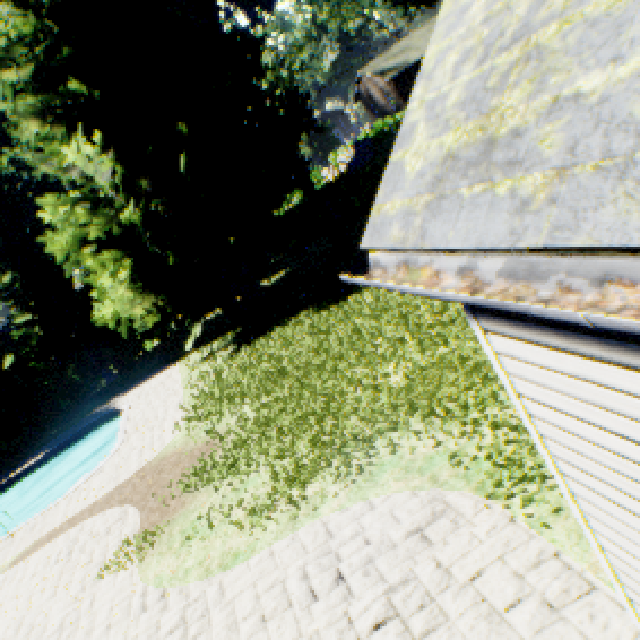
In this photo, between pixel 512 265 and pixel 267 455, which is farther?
pixel 267 455

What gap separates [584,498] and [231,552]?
22.0 ft

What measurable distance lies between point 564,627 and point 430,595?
60.5 inches

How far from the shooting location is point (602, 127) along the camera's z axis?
286cm

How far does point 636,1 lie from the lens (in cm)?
298

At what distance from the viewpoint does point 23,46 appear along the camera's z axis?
83.8 ft

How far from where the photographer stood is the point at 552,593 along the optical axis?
6291mm

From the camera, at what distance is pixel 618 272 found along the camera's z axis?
2695 millimetres

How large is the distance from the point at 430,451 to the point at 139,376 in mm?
25543

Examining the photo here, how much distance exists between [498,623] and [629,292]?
4.59 meters

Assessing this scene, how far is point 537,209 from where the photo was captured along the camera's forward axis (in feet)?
10.2

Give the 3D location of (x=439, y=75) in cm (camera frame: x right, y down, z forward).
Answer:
(67, -140, 493)

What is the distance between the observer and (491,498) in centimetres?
818

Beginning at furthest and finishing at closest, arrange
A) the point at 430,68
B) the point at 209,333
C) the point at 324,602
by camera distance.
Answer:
the point at 209,333
the point at 324,602
the point at 430,68

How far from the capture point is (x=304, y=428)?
1365 centimetres

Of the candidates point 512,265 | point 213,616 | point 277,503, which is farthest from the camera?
point 277,503

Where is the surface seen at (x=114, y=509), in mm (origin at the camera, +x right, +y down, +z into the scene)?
(-4831, 4440, 15976)

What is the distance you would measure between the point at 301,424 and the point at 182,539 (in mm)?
3326

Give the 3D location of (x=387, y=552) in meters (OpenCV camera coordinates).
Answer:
(0.77, 2.73, 8.23)

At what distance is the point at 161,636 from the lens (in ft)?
30.1

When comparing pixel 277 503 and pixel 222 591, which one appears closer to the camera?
pixel 222 591

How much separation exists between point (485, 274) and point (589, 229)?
103cm

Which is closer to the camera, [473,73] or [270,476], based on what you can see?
[473,73]
